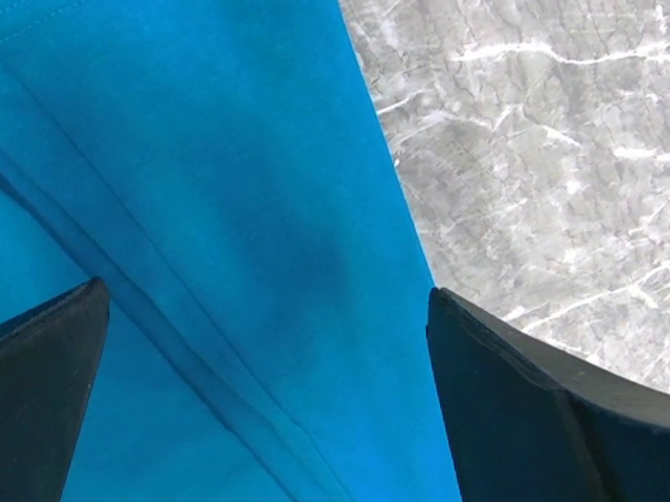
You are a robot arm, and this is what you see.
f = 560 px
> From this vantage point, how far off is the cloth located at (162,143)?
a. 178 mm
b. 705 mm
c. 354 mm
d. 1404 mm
a
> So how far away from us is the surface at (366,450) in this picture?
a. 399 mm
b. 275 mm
b
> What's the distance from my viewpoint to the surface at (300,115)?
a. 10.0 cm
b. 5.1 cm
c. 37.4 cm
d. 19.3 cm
d
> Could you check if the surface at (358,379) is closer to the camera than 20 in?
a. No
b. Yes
b
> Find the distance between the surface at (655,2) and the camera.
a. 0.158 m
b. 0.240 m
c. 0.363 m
b
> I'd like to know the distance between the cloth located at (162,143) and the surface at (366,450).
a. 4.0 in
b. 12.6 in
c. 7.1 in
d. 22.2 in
c
